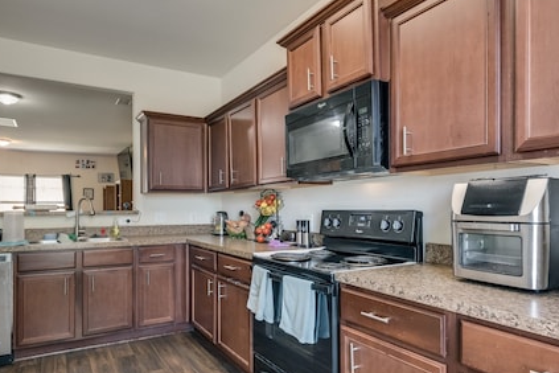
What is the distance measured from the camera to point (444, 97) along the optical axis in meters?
1.60

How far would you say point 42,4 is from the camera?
2718 mm

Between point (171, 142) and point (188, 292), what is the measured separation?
1.49 m

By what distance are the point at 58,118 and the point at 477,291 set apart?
607 centimetres

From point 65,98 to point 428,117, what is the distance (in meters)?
4.56

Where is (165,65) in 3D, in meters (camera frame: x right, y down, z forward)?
(-1.24, -1.29, 3.97)

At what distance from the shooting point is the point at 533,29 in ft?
4.34

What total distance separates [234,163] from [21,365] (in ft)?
7.68

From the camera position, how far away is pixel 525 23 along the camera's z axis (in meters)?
1.34

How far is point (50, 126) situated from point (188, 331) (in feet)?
15.1

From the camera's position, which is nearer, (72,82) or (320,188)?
(320,188)

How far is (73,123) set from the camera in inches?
231

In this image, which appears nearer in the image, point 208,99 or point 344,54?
point 344,54

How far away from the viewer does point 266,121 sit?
2.86 meters

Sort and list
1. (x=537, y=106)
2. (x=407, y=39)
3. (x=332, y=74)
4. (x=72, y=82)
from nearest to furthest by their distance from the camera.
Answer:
(x=537, y=106)
(x=407, y=39)
(x=332, y=74)
(x=72, y=82)

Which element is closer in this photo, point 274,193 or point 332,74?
point 332,74

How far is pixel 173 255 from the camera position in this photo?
3.37 metres

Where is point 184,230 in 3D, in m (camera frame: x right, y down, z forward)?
(-1.07, 0.50, 4.03)

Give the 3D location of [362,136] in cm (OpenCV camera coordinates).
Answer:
(40, -24, 187)

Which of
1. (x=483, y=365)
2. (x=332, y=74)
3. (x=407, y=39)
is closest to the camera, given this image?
(x=483, y=365)

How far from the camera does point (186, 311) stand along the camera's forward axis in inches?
133

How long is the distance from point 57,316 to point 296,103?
2.54 m

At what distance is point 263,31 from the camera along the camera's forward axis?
3.34 meters
